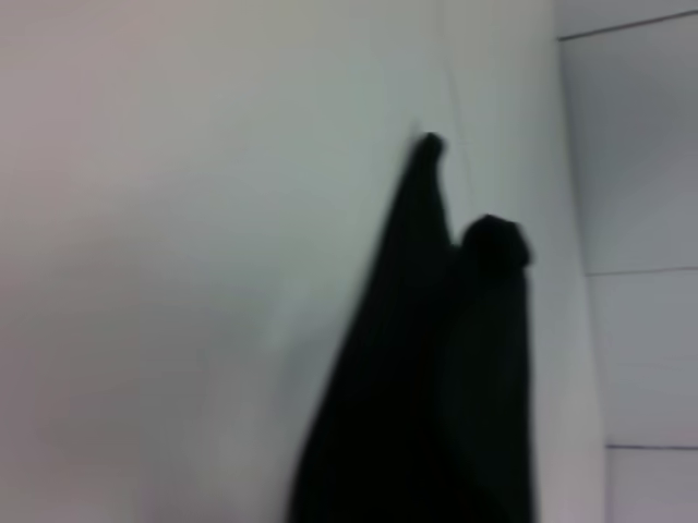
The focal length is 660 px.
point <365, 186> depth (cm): 25
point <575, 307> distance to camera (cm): 91
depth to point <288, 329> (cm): 18
